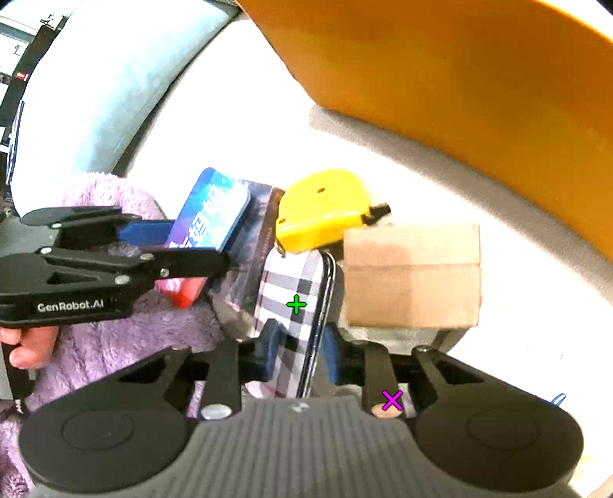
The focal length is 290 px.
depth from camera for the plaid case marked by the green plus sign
15.3cm.
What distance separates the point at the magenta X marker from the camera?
6.1cm.
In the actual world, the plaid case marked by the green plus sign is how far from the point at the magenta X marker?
9.6cm.
